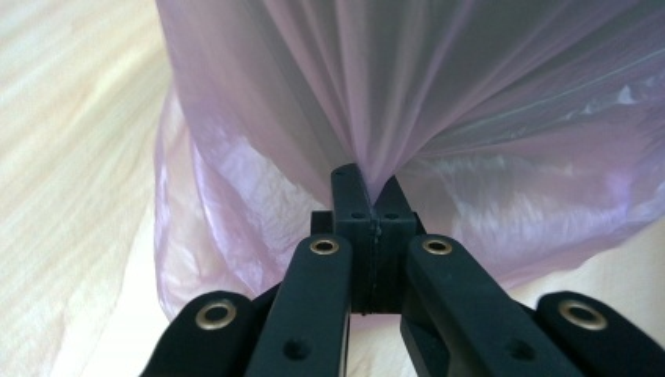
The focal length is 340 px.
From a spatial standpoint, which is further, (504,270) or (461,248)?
(504,270)

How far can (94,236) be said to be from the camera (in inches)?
6.75

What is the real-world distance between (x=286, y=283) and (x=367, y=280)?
0.030 m

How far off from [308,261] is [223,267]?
107 millimetres

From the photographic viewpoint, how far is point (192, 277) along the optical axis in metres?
0.161

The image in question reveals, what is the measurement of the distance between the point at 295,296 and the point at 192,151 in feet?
0.516

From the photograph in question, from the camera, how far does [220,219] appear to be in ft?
0.571

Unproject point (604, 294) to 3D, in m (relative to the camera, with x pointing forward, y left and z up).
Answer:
(0.152, -0.122, -0.047)

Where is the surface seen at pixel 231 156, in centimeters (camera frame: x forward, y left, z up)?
(18.7, 5.6, 1.8)

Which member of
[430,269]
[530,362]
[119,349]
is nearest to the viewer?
[530,362]

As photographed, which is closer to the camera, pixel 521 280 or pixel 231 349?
pixel 231 349

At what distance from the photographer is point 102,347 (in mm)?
146

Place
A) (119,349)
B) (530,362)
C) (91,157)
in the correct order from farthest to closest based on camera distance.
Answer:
(91,157)
(119,349)
(530,362)

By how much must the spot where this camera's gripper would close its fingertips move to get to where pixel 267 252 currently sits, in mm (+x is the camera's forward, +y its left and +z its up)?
(52, 41, -23)

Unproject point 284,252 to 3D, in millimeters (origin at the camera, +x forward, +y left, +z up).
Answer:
(165, 23, -31)

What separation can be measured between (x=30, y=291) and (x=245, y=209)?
0.105m

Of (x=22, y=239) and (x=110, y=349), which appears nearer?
(x=110, y=349)

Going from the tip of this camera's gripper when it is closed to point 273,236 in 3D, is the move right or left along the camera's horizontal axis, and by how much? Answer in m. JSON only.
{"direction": "left", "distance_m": 0.039}

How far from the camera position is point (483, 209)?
0.545 ft

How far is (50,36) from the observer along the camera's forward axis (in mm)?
252

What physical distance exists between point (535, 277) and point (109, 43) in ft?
1.018

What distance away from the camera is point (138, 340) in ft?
0.484

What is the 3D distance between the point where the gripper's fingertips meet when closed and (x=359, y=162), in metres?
0.017

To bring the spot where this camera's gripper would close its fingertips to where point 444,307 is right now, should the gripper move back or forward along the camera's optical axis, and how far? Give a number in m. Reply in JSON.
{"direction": "back", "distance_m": 0.055}

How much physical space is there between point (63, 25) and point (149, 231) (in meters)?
0.203

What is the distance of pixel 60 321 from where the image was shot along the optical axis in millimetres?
152

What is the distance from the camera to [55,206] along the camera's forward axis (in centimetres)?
18.1
